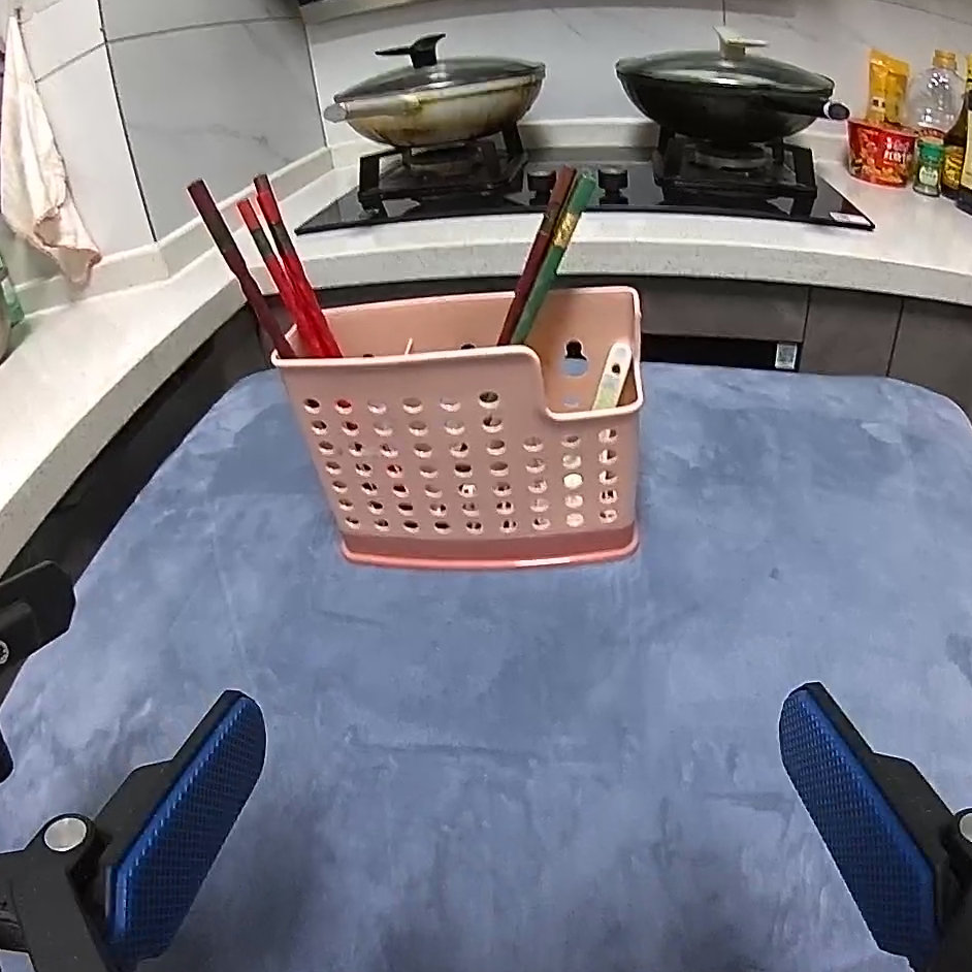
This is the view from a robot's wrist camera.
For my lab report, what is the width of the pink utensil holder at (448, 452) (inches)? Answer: 7.0 in.
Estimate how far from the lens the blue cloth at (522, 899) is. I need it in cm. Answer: 24.1 cm.
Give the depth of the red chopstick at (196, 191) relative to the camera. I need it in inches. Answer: 9.8 in.
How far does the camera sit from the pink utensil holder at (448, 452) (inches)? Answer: 12.8 in.
